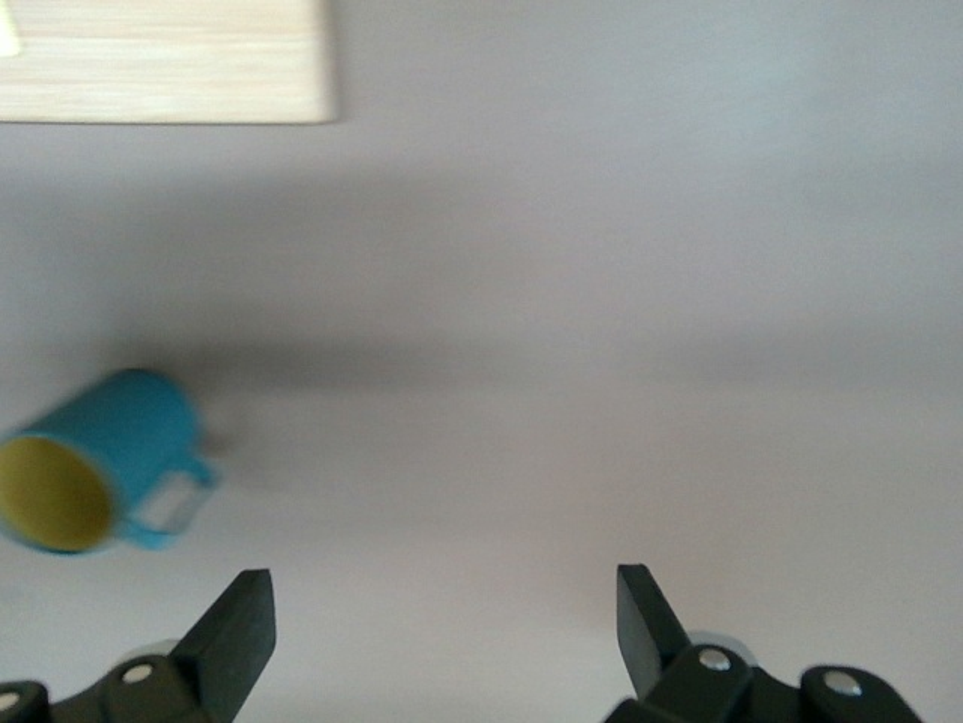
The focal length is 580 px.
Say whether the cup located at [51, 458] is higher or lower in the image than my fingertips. higher
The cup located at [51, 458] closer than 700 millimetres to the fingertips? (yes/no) yes
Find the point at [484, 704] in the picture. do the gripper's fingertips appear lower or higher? higher
